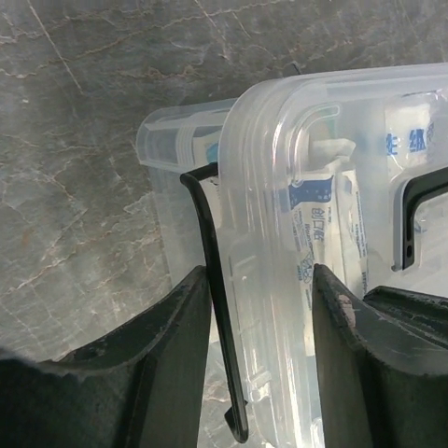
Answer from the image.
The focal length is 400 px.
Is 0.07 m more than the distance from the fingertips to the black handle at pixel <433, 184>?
no
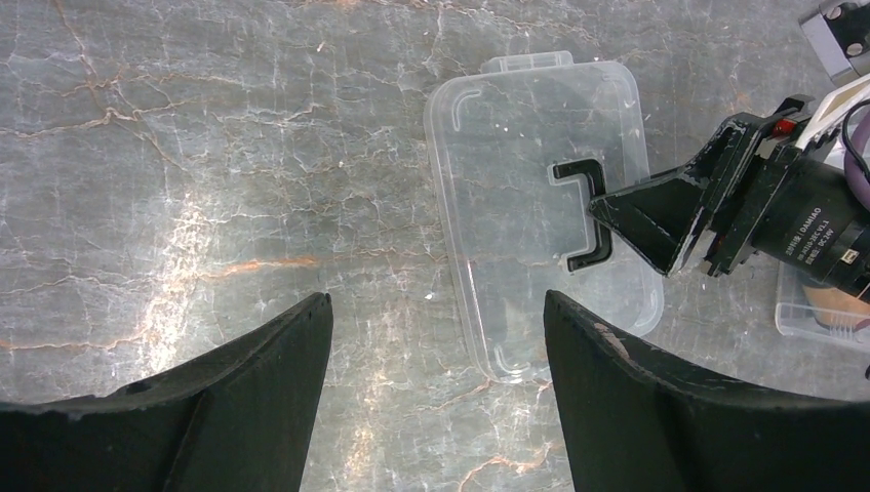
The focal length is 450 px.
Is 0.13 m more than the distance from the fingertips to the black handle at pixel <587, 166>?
no
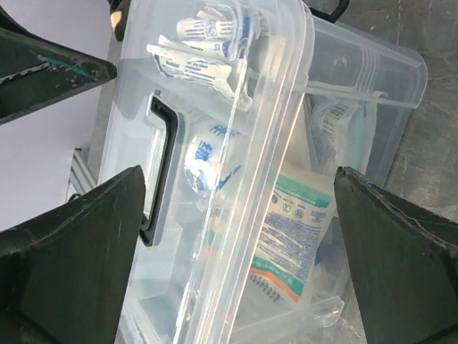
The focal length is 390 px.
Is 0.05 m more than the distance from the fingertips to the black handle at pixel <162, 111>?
no
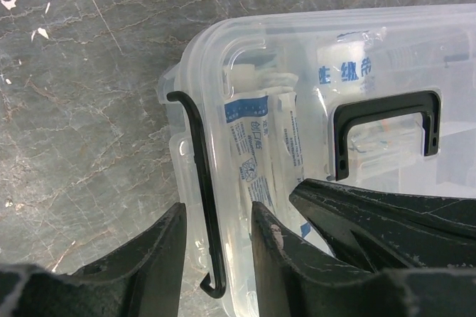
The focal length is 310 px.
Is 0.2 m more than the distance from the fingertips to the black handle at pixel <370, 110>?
yes
